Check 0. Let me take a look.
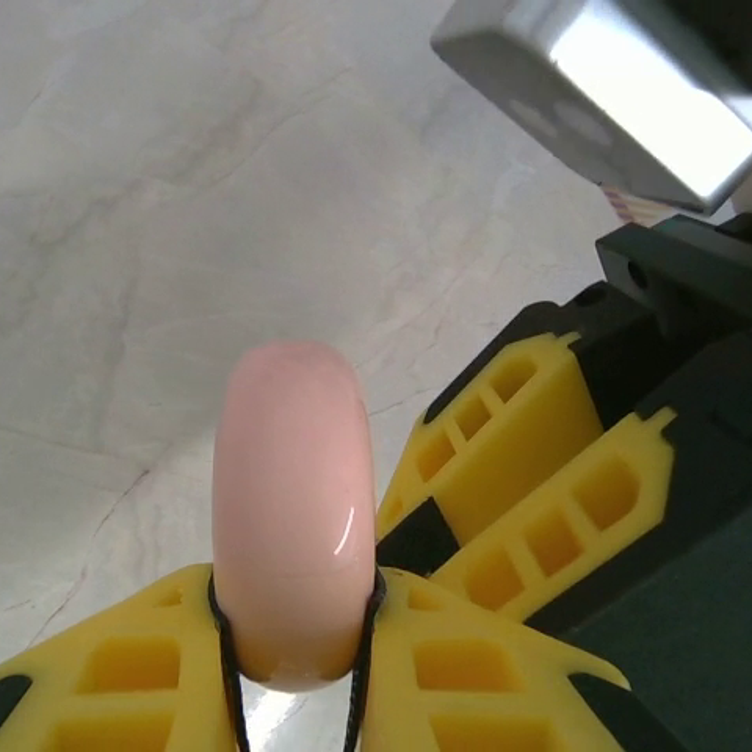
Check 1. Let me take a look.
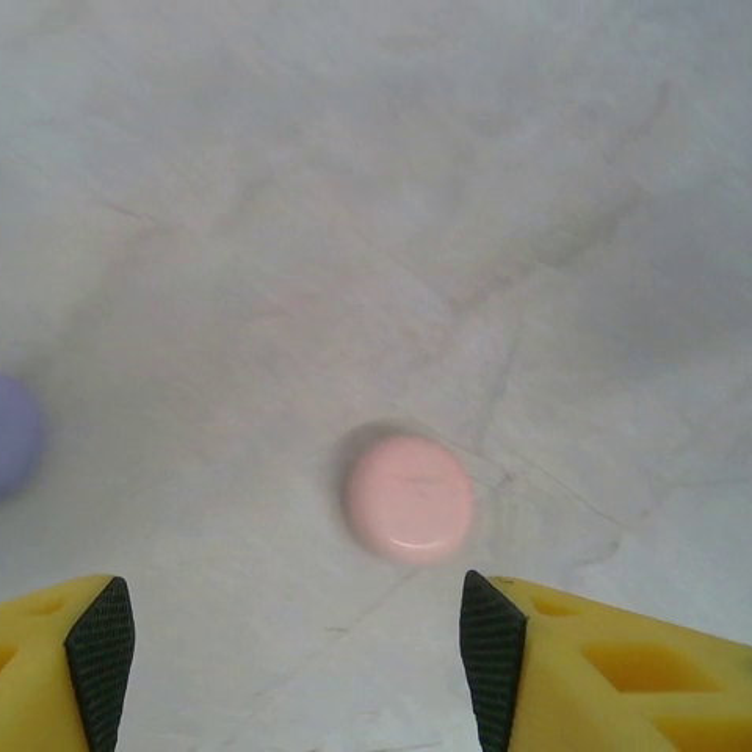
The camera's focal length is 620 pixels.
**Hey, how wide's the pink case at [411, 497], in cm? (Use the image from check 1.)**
5.0

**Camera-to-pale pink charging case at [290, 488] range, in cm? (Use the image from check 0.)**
6.8

